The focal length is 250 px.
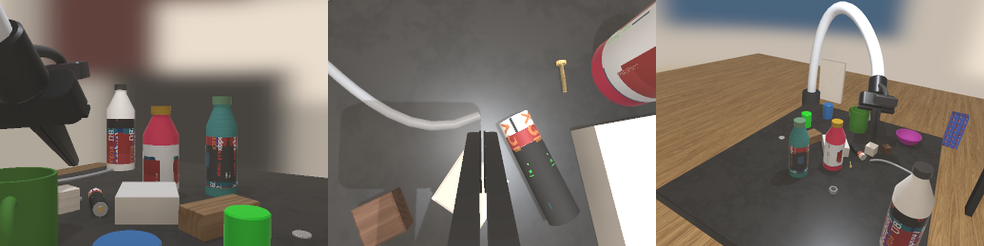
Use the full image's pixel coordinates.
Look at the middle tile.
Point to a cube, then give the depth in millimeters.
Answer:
(382, 218), 140 millimeters

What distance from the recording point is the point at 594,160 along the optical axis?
157mm

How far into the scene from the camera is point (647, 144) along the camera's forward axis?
15.1 cm

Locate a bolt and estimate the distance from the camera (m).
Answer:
(563, 78), 0.182 m

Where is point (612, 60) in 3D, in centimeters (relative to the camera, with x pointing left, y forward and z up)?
(-7.8, 16.3, 4.1)

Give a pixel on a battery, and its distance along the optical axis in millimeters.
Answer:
[539,169], 156 millimeters

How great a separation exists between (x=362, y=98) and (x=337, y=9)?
7.3 cm

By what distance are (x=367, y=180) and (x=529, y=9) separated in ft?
0.552

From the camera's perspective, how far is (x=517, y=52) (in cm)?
18.5

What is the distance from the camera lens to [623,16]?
0.200 metres

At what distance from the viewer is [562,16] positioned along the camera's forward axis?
193 mm

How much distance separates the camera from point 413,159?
0.167m

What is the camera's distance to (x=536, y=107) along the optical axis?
0.596 feet

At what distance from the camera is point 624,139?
0.150 m

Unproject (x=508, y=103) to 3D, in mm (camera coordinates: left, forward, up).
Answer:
(-11, 180, 15)
